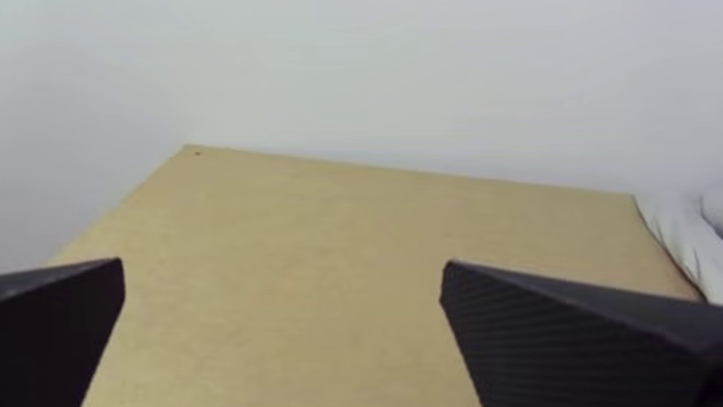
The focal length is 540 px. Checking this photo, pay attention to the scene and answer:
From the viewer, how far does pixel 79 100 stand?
22.42 inches

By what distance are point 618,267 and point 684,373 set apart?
41.2 centimetres

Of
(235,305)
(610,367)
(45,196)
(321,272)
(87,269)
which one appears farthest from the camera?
(45,196)

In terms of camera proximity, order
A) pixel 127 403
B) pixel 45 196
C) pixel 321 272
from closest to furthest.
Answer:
pixel 127 403
pixel 321 272
pixel 45 196

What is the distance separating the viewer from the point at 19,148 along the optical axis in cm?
60.2

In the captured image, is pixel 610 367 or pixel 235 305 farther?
pixel 235 305

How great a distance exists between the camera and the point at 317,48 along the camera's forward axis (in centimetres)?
53.4

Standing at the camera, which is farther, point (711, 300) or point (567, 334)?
point (711, 300)

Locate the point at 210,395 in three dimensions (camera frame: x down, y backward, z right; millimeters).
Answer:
(102, -259, -75)

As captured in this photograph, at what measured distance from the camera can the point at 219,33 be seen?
1.741 ft

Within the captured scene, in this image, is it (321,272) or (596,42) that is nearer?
(321,272)

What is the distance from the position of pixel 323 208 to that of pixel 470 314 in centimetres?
37.5

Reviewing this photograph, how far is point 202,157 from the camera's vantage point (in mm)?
556

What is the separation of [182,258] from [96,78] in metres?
0.314

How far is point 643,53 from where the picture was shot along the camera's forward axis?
515mm

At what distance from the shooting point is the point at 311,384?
0.278 metres

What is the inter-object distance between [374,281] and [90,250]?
21.0 centimetres

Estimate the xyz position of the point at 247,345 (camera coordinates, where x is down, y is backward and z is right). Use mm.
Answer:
(84, -299, -64)

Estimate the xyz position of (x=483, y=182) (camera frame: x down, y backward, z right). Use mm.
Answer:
(-20, -566, 131)

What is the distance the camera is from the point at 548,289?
0.261ft

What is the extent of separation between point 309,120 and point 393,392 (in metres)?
0.352

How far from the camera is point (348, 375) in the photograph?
11.33 inches
